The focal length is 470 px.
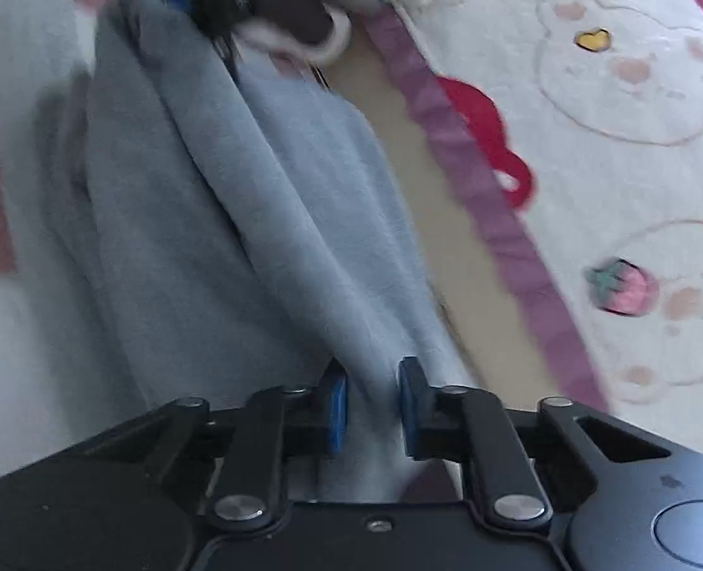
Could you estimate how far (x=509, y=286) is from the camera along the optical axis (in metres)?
0.508

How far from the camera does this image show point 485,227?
0.513 metres

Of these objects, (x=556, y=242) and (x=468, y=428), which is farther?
(x=556, y=242)

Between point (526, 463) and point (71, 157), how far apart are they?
0.206m

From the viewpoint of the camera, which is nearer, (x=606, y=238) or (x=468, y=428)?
(x=468, y=428)

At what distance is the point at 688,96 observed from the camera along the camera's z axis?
401mm

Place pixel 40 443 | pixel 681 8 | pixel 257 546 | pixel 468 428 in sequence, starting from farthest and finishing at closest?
pixel 681 8
pixel 40 443
pixel 468 428
pixel 257 546

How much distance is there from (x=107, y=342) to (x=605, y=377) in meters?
0.488

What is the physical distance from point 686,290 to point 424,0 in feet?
1.492

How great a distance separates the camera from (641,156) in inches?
16.96

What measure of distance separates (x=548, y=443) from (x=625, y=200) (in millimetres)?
460

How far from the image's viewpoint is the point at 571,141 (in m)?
0.461

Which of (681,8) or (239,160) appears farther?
(681,8)

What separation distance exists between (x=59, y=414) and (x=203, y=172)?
99mm

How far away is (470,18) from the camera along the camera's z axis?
486 mm

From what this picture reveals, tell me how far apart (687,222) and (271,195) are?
482 mm

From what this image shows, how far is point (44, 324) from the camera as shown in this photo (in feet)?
0.499

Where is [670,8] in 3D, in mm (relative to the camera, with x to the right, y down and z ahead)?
(378, -326, 398)

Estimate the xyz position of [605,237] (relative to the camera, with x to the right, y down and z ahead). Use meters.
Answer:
(0.272, -0.049, 0.457)

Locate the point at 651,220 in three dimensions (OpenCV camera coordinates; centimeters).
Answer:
(32.2, -6.6, 43.4)

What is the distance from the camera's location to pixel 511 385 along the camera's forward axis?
0.516 m

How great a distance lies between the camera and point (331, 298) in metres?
0.127

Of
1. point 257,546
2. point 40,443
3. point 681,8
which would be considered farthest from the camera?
point 681,8
